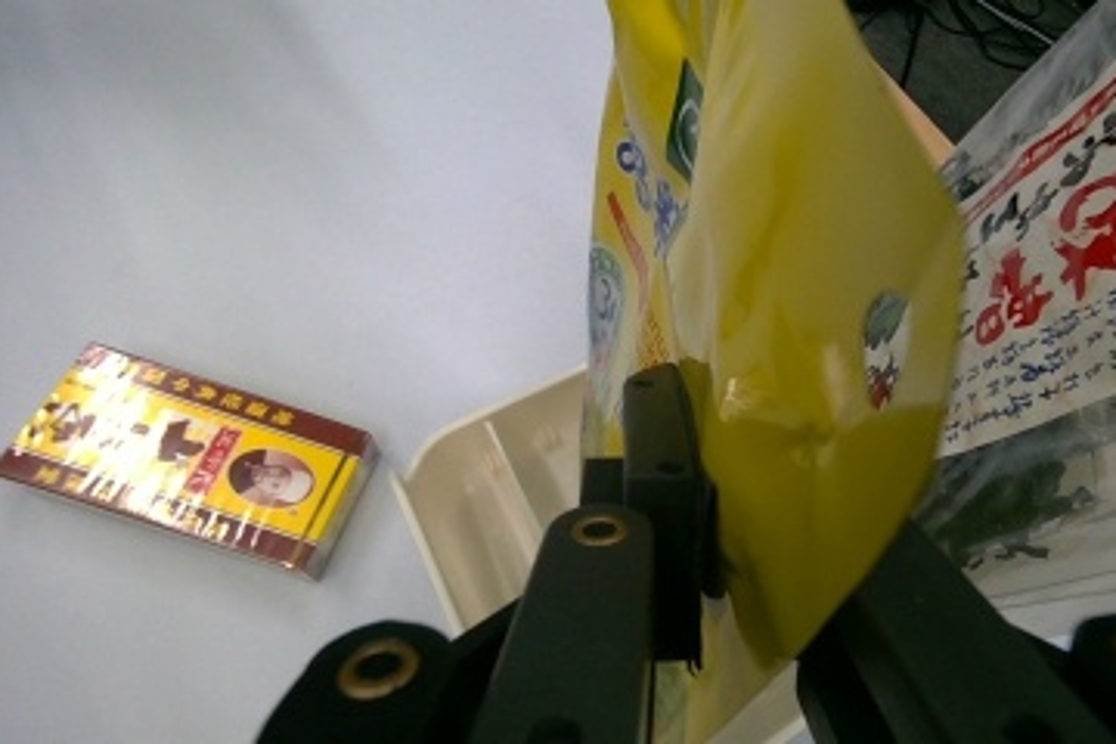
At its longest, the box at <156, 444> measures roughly 12.3 centimeters.
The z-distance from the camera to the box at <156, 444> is 25.9 centimeters.
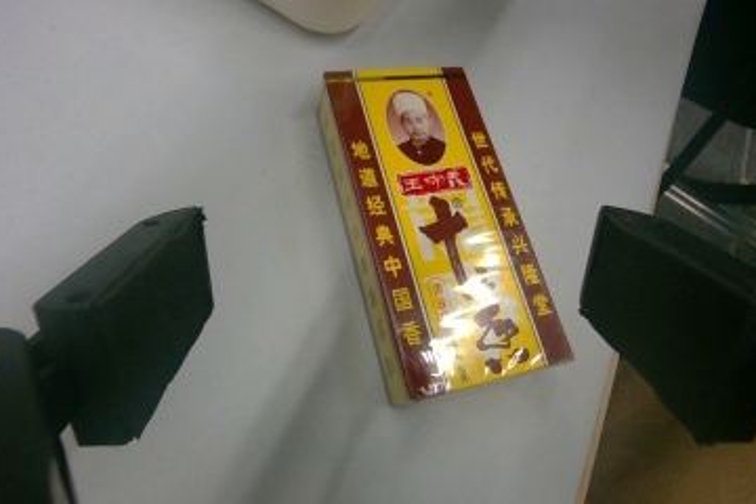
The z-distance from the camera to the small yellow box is 14.4 centimeters.
